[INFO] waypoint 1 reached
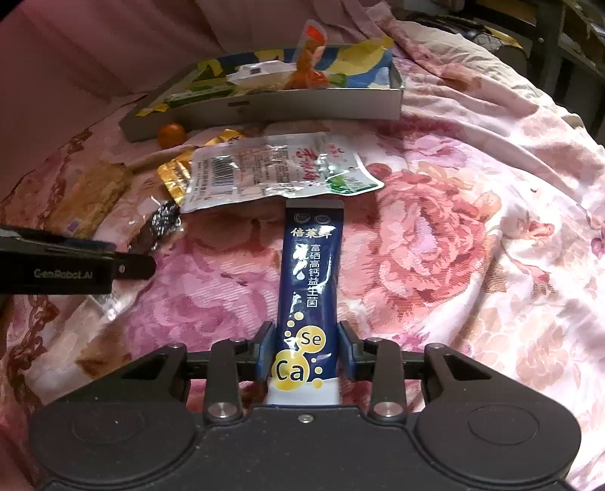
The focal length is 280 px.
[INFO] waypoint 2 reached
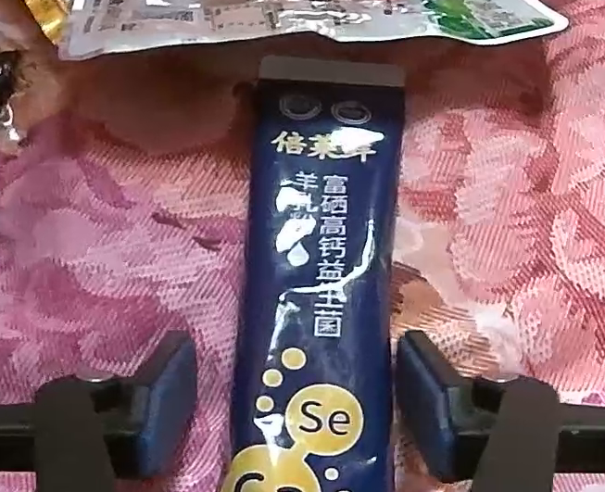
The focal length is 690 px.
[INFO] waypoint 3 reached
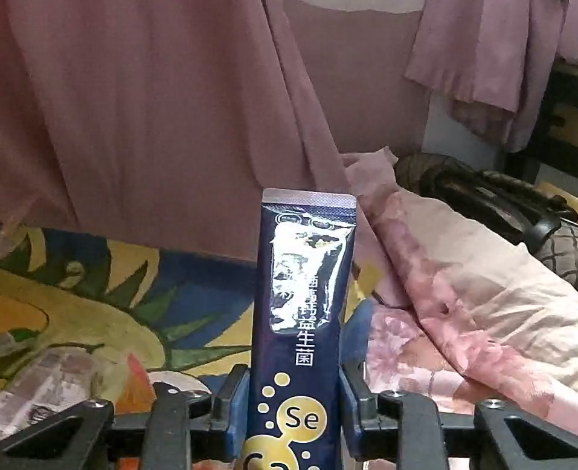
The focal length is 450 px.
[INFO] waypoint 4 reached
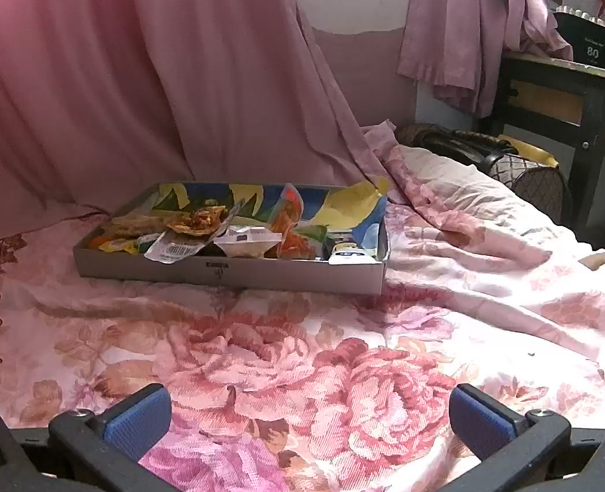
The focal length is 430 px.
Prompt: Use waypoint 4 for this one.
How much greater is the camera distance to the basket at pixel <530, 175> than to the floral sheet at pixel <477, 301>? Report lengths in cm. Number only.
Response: 21.1

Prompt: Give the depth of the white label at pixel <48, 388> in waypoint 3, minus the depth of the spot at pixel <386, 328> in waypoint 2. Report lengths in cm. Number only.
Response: 3.9

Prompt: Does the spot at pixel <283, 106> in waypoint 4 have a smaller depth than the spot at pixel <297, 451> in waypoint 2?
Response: No

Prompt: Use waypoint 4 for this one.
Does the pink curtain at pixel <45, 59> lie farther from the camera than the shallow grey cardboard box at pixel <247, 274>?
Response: Yes

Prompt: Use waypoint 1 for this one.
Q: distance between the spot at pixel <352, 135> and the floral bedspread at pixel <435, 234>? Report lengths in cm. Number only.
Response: 13.1

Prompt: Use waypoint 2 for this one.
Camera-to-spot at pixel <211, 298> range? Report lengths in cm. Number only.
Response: 17.6

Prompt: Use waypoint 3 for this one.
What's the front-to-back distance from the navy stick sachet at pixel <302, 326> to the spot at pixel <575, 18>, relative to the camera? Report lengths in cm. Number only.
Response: 40.4

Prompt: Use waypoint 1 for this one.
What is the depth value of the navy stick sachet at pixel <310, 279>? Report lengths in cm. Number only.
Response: 15.3

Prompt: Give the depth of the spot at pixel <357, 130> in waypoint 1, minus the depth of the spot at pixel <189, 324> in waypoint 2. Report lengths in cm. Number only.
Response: 9.0

